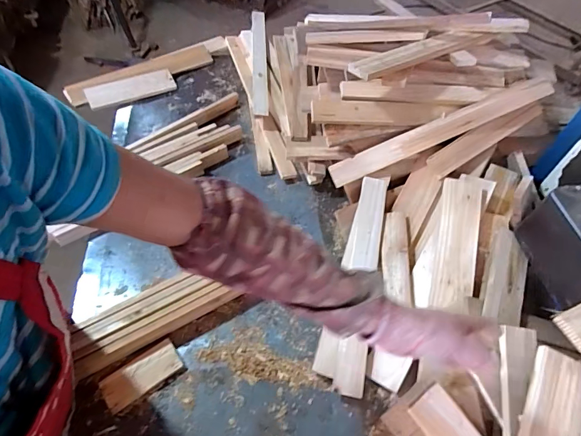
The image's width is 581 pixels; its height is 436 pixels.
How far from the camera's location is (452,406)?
521mm

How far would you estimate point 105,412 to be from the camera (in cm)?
62.2

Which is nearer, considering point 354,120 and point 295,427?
point 295,427

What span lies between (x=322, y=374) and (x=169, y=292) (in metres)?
0.308

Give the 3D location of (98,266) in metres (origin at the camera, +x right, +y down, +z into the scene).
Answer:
(-0.399, 0.101, 0.776)

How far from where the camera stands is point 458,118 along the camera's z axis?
0.798 metres

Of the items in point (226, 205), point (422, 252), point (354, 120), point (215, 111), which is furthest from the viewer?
point (215, 111)

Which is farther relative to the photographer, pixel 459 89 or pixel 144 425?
pixel 459 89

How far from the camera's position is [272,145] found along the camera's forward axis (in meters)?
0.984

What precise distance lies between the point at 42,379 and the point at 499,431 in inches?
23.12

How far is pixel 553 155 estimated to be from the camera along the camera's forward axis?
796 millimetres

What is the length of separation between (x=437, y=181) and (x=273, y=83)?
0.556 metres

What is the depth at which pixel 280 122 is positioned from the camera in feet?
3.275

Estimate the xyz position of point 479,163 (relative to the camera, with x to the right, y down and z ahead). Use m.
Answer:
(0.405, -0.116, 0.798)

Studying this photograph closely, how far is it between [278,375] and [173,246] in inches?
15.24

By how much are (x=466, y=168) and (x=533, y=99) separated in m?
0.207

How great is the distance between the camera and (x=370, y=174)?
2.619 ft

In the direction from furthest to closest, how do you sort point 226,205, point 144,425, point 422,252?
point 422,252
point 144,425
point 226,205

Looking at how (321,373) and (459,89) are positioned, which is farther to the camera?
(459,89)

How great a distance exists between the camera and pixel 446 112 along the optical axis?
2.639 ft

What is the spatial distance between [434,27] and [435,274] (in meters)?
0.548

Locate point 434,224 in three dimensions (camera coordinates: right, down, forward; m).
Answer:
(0.285, 0.013, 0.738)

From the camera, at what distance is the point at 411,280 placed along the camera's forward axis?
0.696 m
